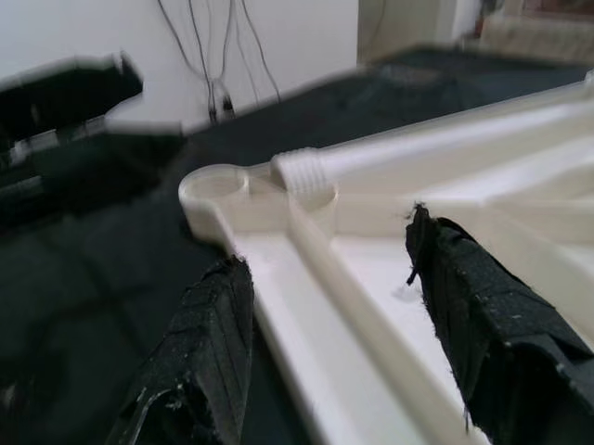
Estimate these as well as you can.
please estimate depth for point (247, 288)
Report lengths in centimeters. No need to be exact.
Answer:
10
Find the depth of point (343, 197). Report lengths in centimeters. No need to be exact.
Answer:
29
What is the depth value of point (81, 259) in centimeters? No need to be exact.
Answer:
30
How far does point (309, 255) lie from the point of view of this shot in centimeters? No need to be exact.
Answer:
27
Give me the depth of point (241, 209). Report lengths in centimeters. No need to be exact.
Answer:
29
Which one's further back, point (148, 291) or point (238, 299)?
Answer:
point (148, 291)
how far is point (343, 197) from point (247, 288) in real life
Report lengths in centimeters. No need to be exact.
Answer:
20
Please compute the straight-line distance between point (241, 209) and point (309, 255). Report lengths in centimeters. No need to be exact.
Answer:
6
